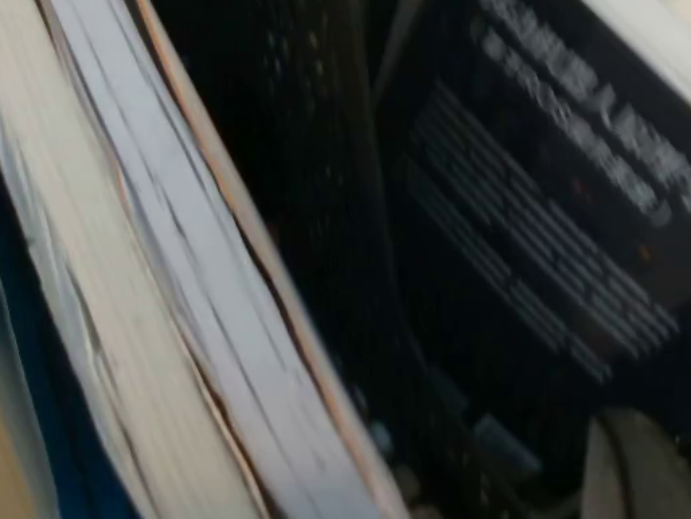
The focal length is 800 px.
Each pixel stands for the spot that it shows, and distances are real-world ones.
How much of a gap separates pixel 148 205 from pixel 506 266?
0.575 ft

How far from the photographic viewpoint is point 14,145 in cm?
16.8

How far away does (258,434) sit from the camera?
0.491 ft

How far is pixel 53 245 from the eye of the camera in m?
0.162

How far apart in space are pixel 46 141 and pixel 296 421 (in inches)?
3.05

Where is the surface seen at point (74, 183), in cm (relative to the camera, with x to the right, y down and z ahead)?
(-5.5, -1.5, 16.5)

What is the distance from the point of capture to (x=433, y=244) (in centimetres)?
33.2

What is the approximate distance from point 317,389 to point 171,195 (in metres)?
0.050

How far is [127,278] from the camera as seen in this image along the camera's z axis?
6.25 inches

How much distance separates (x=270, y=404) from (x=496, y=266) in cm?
17.6

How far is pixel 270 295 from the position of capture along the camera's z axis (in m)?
0.160

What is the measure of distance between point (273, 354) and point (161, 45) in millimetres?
75

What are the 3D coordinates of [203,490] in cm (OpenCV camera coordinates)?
(-2.5, 4.1, 14.5)

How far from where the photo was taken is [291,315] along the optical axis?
0.159m

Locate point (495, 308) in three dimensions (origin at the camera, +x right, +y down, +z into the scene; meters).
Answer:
(0.061, 0.020, 0.324)

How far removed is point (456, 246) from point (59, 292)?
0.191 meters

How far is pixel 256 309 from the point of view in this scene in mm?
158

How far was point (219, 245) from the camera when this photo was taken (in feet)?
0.532
